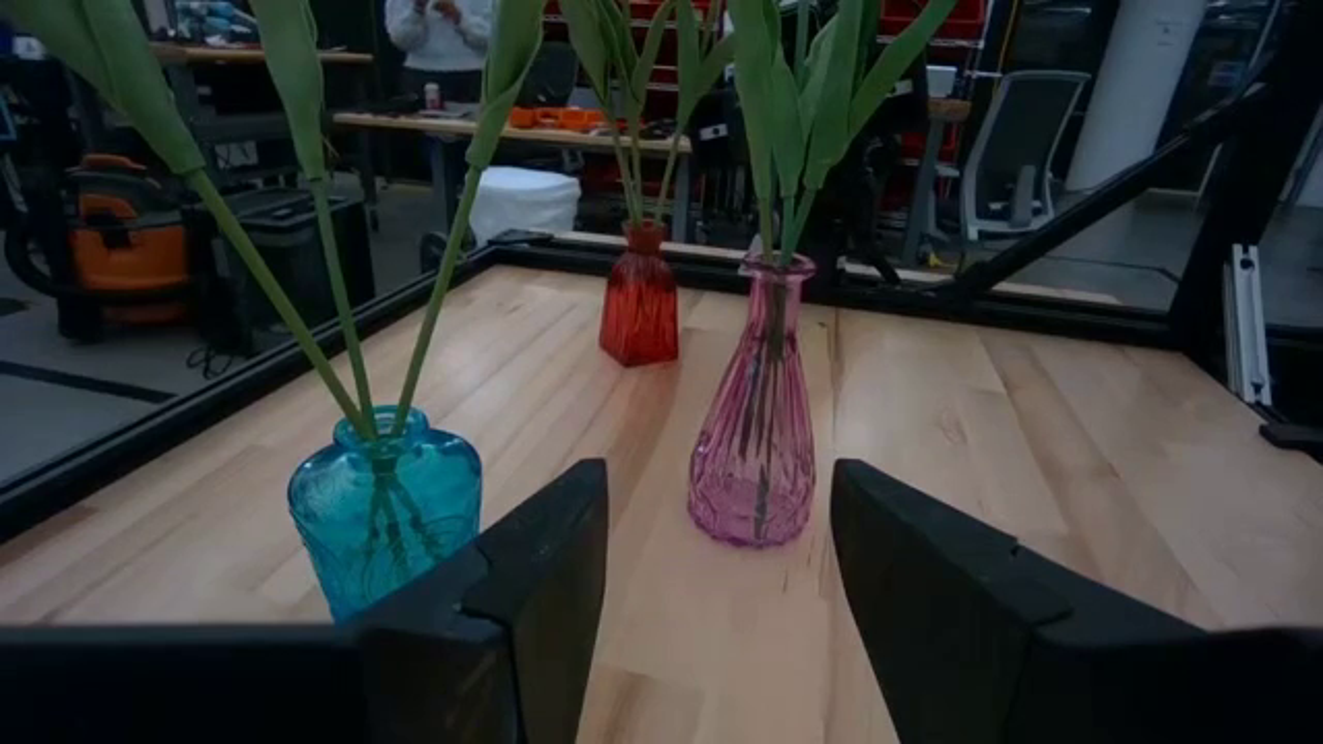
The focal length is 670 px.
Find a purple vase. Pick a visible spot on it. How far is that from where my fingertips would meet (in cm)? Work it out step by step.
Where the fingertips would meet: pixel (727, 494), depth ≈ 11.0 cm
Purple vase: pixel (751, 463), depth ≈ 33.3 cm
Ahead = object depth − fingertip depth = 33.3 − 11.0 = 22.3 cm
Right of the fingertips ≈ 3.2 cm
Down from the fingertips ≈ 2.4 cm
Distance = √(ahead² + right² + down²) = √(22.3² + 3.2² + 2.4²) = 22.7 cm
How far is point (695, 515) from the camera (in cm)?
35.5
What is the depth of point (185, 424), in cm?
41.3
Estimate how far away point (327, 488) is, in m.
0.244
